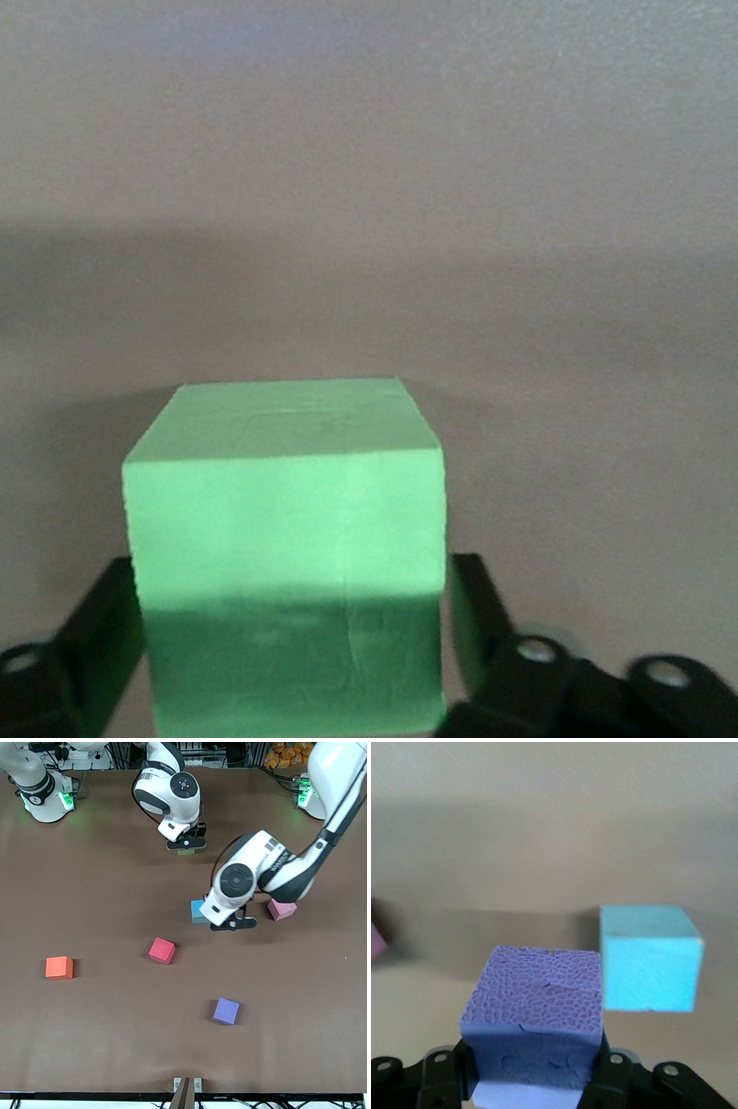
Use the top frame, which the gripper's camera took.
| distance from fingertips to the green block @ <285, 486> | 55 millimeters |
